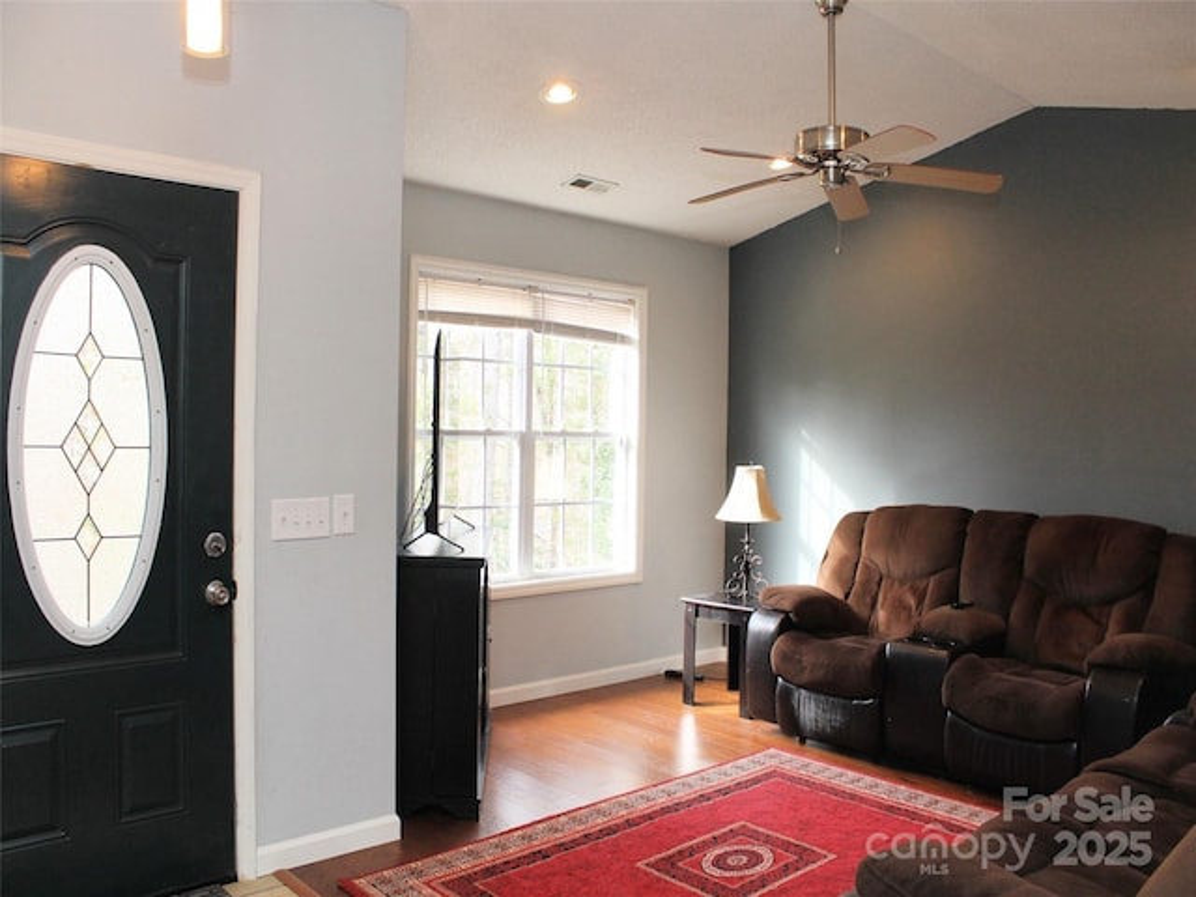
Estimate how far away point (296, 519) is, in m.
3.137
